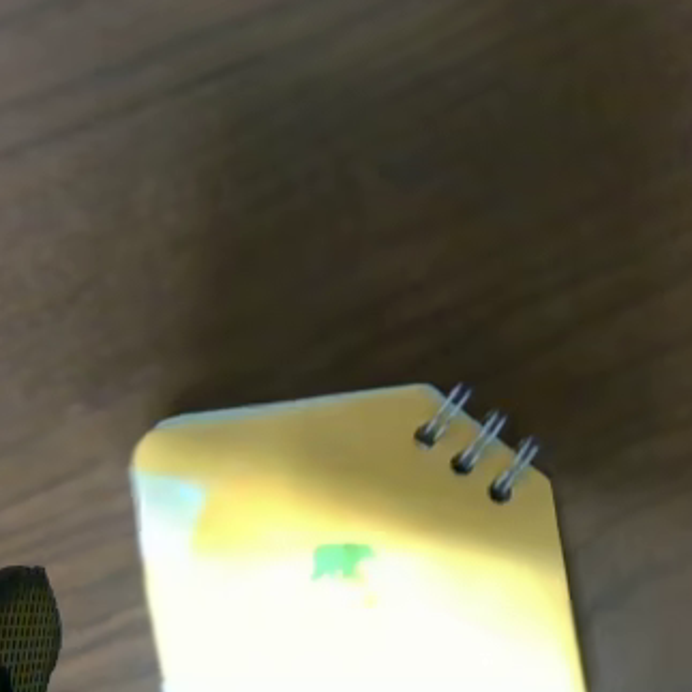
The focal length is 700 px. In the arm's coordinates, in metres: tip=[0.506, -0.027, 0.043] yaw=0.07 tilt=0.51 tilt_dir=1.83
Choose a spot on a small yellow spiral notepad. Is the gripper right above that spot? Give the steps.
Small yellow spiral notepad: pixel (358, 603)
Spot straight below the gripper: (399, 563)
Gap right in the picture ≈ -0.008 m
Gap up in the picture ≈ -0.007 m
Picture right, in the arm's axes = (cos(yaw), sin(yaw)) = (cos(0.07), sin(0.07)) = (0.998, 0.070)
Picture up, in the arm's axes = (-sin(yaw), cos(yaw)) = (-0.070, 0.998)
Move = gap right * picture right + gap up * picture up = -0.008 * (0.998, 0.070) + (-0.007) * (-0.070, 0.998) = (-0.007, -0.008) m
Target = tip + move = (0.506, -0.027) + (-0.007, -0.008) = (0.499, -0.035) m
Length of the move = sqrt((-0.007)^2 + (-0.008)^2) = 0.011 m
Lined up (within 0.02 m)? 0.011 < 0.02, so yes
